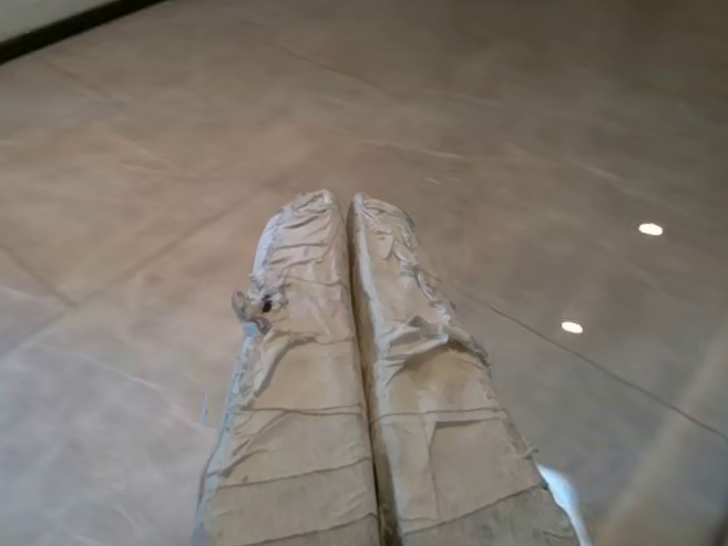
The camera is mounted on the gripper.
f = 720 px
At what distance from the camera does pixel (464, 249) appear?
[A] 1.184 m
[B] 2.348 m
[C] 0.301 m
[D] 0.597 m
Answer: A
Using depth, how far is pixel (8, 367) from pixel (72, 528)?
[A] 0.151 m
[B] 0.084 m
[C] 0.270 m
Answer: C
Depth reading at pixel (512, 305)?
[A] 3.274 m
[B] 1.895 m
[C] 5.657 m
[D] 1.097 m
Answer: D
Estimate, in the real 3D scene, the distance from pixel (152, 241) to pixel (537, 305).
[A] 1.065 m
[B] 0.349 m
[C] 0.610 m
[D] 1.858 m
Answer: C
